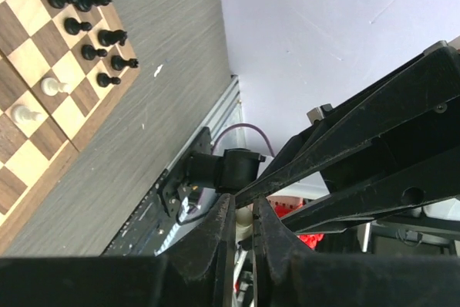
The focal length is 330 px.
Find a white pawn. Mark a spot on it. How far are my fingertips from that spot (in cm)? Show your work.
Where the fingertips would meet: at (240, 197), depth ≈ 14.9 cm
White pawn: at (52, 86), depth ≈ 29.3 cm
Forward = object depth − fingertip depth = 29.3 − 14.9 = 14.4 cm
Right of the fingertips ≈ -16.9 cm
Down from the fingertips ≈ -8.1 cm
Total distance = √(forward² + right² + down²) = √(14.4² + (-16.9)² + (-8.1)²) = 23.6 cm
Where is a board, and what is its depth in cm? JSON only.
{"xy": [16, 16], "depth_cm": 26.2}
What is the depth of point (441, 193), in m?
0.145
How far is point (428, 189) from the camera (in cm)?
14.7
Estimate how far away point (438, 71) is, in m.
0.141
